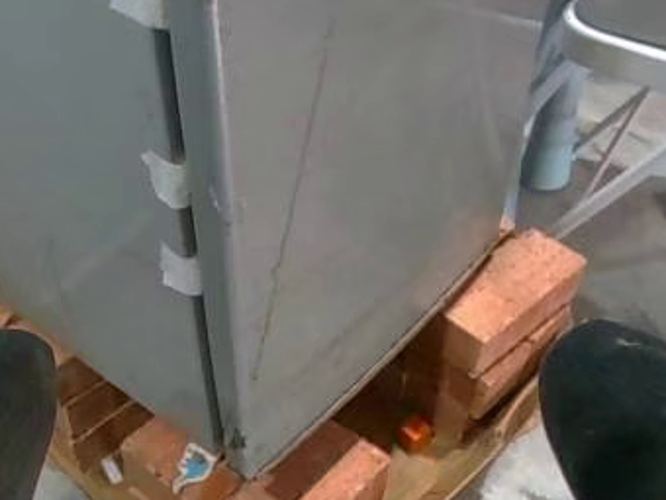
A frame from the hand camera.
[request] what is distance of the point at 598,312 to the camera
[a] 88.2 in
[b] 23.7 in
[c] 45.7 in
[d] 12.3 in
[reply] [c] 45.7 in
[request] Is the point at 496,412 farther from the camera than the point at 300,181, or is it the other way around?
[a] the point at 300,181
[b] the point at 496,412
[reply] [b] the point at 496,412
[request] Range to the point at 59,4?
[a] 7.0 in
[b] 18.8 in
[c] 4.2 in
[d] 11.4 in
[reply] [b] 18.8 in
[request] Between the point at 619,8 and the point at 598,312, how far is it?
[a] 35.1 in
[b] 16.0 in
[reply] [b] 16.0 in
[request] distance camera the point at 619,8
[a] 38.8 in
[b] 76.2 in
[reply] [a] 38.8 in
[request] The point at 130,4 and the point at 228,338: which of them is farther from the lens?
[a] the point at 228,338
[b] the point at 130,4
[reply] [a] the point at 228,338
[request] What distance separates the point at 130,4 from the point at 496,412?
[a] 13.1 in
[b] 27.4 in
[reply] [b] 27.4 in
